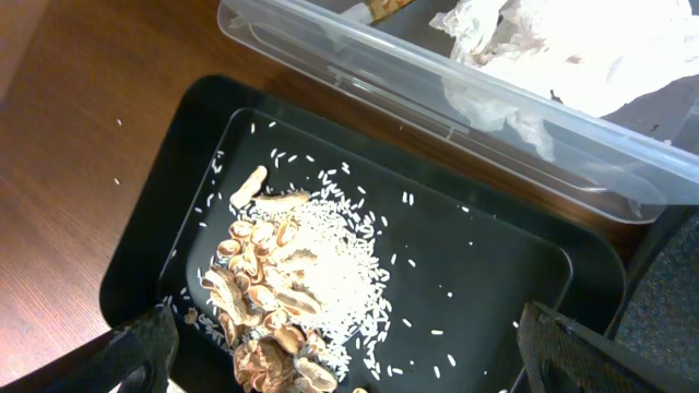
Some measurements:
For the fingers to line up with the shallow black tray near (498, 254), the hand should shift 86 millimetres right.
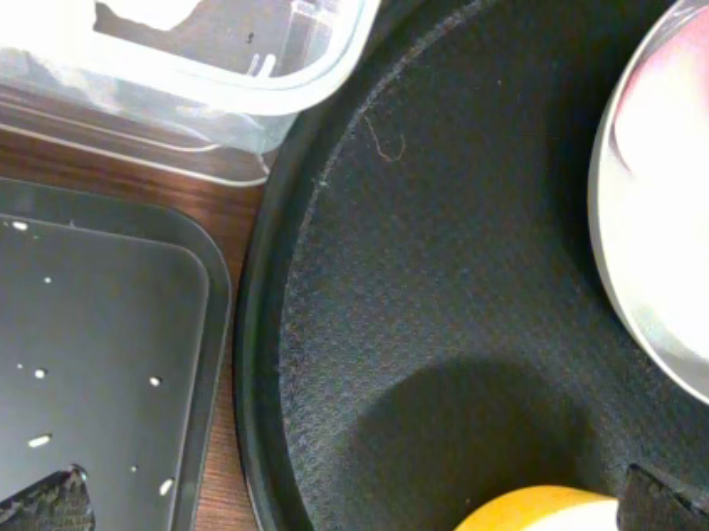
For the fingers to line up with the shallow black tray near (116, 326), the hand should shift 85 millimetres left.
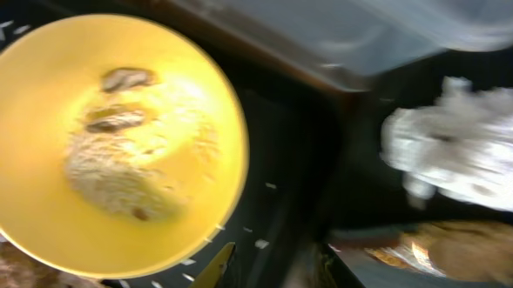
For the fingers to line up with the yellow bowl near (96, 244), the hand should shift 98 millimetres left.
